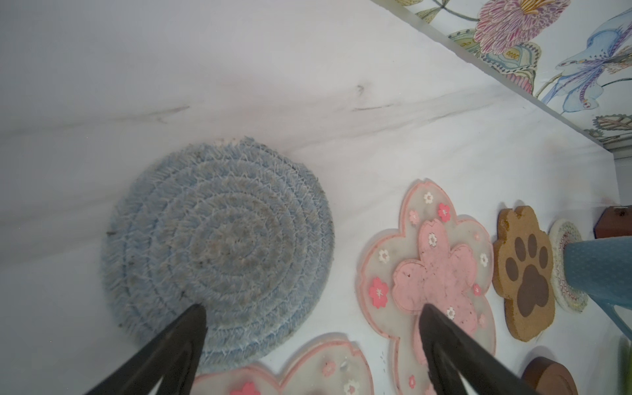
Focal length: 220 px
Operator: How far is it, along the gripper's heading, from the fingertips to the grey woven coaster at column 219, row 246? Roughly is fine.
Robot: 3 centimeters along the approach axis.
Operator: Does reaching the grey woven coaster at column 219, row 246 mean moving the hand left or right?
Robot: The answer is left.
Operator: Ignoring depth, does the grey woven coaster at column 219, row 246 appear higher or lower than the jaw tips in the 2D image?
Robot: In the 2D image, the grey woven coaster at column 219, row 246 appears higher than the jaw tips.
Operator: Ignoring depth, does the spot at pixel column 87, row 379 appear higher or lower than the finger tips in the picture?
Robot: In the picture, the spot at pixel column 87, row 379 appears lower than the finger tips.
